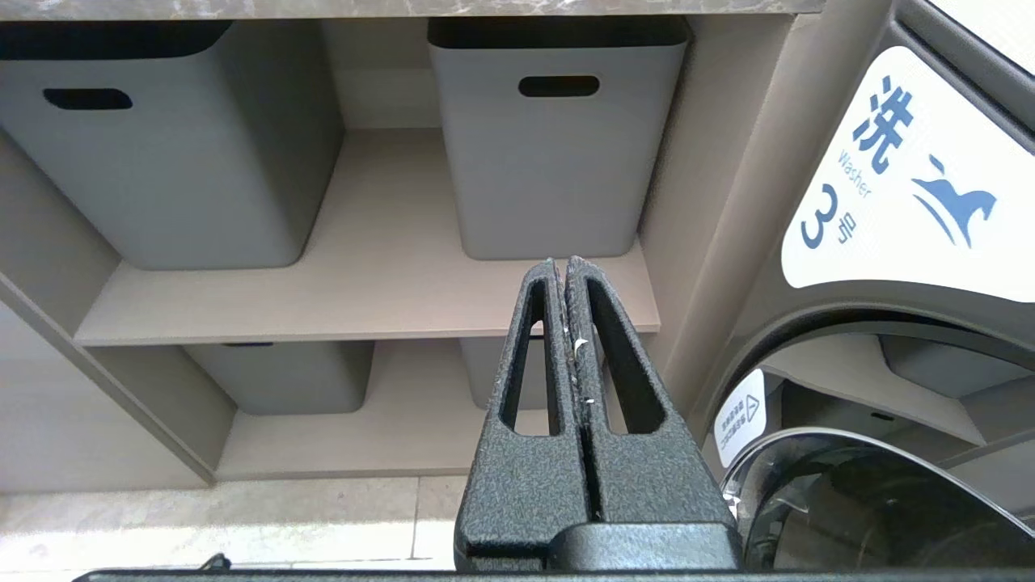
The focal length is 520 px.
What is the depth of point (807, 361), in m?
0.33
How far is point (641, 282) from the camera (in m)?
0.68
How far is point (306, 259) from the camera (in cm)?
71.3
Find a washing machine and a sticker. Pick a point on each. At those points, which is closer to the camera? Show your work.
Washing machine: at (878, 348), depth ~ 27.7 cm
Sticker: at (914, 215), depth ~ 23.4 cm
Compare the depths: 23.4 < 27.7
Closer: sticker
